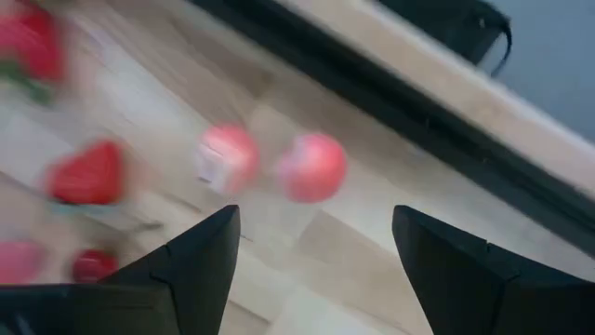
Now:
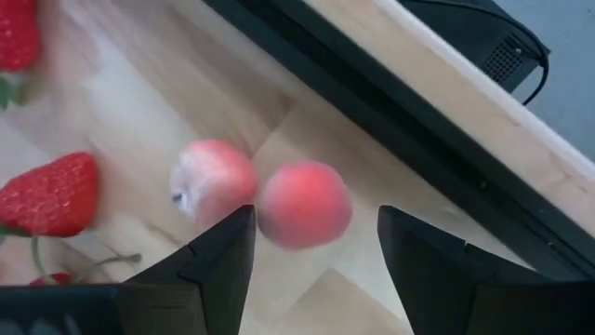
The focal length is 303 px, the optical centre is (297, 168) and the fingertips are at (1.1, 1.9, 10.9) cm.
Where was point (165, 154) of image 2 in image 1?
[175, 135]
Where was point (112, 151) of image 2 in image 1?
[130, 137]
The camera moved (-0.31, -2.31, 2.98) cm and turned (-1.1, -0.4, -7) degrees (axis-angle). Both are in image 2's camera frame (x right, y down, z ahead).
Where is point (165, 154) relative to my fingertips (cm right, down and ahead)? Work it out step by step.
In image 1: (175, 135)
Lens distortion: small
Without the rotation = (175, 135) rotated by (1.1, 0.4, 7) degrees = (182, 115)
Disparity in y = 115 - 154 = -39 px
Pixels from centre = 115 - 168 = -53 px
Depth = (focal length × move down - pixels from centre × move ahead) / disparity = (303 × (-2.31) - (-53) × 2.98) / (-39) = (-699.93 - (-157.94)) / (-39) = -541.99 / (-39) = 13.9 cm
Right of the camera = (x - centre x) × depth / focal length = (165 - 297) × 13.9 / 303 = -6.1 cm
Down from the camera = (y - centre y) × depth / focal length = (154 - 168) × 13.9 / 303 = -0.6 cm
Offset = (right, down, depth) - fingertips = (-6.1, -0.6, 13.9) - (1.1, 1.9, 10.9) = (-7.2, -2.5, 3.0) cm
Would the fingertips close on that exact spot? no
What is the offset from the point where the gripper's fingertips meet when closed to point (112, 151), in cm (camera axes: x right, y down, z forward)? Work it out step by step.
In image 1: (130, 137)
Lens distortion: small
Without the rotation = (130, 137) rotated by (1.1, 0.4, 7) degrees = (138, 111)
Disparity in y = 111 - 151 = -40 px
Pixels from centre = 111 - 168 = -57 px
Depth = (focal length × move down - pixels from centre × move ahead) / disparity = (303 × (-2.31) - (-57) × 2.98) / (-40) = (-699.93 - (-169.86)) / (-40) = -530.07 / (-40) = 13.3 cm
Right of the camera = (x - centre x) × depth / focal length = (112 - 297) × 13.3 / 303 = -8.1 cm
Down from the camera = (y - centre y) × depth / focal length = (151 - 168) × 13.3 / 303 = -0.7 cm
Offset = (right, down, depth) - fingertips = (-8.1, -0.7, 13.3) - (1.1, 1.9, 10.9) = (-9.2, -2.6, 2.4) cm
Would the fingertips close on that exact spot? no
